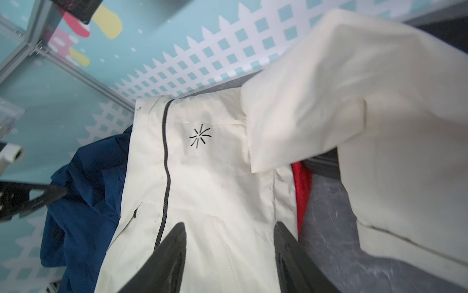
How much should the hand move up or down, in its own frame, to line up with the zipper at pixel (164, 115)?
The up/down move of the end effector in its own frame that lines it up with the zipper at pixel (164, 115) is 3.4 cm down.
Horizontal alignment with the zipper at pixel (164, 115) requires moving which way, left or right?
Left for the zipper at pixel (164, 115).
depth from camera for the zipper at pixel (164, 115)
The zipper at pixel (164, 115) sits about 39.4 cm away.
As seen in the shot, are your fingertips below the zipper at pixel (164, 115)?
Yes.
